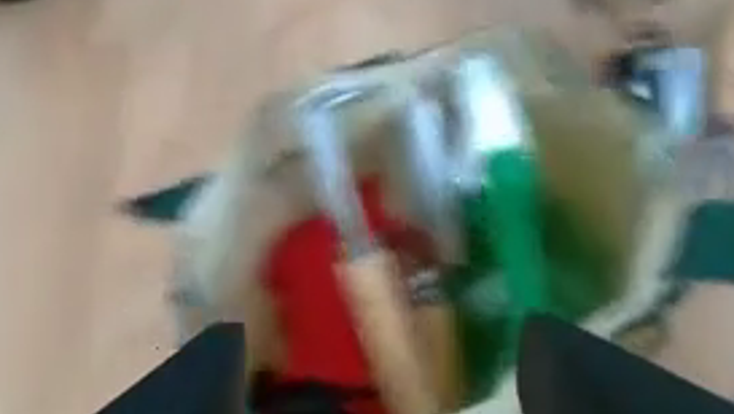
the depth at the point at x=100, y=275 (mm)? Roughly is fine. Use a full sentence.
From the viewpoint of this photo, the point at x=100, y=275 is 480 mm away.
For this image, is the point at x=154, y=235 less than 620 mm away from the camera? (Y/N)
Y
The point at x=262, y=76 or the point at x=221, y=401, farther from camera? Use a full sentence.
From the camera's viewpoint, the farther of the point at x=262, y=76 and the point at x=221, y=401 is the point at x=262, y=76.
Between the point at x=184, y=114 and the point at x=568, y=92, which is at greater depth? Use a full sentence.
Of the point at x=184, y=114 and the point at x=568, y=92, the camera is farther from the point at x=184, y=114.
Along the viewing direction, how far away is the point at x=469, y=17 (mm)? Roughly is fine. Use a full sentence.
The photo places the point at x=469, y=17 at a depth of 538 mm.
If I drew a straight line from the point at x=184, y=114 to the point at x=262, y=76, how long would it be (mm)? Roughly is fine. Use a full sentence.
The distance of the point at x=184, y=114 from the point at x=262, y=76 is about 55 mm.
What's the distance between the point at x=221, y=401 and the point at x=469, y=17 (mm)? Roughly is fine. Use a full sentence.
A straight line from the point at x=221, y=401 to the point at x=469, y=17 would be 479 mm long.
